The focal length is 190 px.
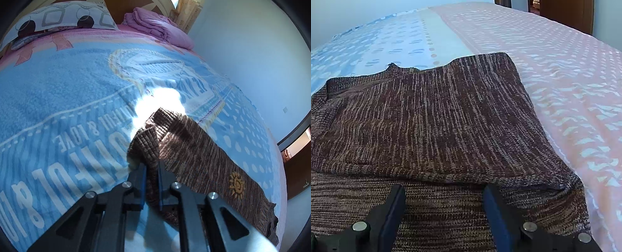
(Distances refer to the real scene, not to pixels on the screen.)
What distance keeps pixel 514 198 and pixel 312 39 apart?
8.160ft

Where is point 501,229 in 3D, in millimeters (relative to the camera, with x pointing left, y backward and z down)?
(-16, -74, 44)

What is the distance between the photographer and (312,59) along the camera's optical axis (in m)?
0.532

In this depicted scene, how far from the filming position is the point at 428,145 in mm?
146

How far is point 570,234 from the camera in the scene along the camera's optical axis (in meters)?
0.081

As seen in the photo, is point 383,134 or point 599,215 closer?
point 599,215

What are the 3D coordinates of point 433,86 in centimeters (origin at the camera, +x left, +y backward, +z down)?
(3.6, -20.9, -4.4)

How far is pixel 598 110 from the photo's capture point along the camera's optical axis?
0.166 metres

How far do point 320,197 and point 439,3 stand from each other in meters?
2.184

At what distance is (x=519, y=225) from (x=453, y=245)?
0.040 metres

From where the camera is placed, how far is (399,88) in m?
0.216

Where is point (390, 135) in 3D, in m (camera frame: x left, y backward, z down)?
(0.065, -0.157, 0.008)

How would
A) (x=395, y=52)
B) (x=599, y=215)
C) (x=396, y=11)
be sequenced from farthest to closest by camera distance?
1. (x=396, y=11)
2. (x=395, y=52)
3. (x=599, y=215)

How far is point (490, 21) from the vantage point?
50.4 cm

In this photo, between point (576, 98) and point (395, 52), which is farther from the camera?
point (395, 52)

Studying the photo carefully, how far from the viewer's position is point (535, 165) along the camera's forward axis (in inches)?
4.70

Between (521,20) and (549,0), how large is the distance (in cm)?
221.5

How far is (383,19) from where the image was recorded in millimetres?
1066

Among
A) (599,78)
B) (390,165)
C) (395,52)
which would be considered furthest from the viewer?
(395,52)

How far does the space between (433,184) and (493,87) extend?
0.380ft

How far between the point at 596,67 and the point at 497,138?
23.6cm

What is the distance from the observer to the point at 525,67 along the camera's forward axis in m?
0.246

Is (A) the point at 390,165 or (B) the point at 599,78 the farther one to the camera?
(B) the point at 599,78
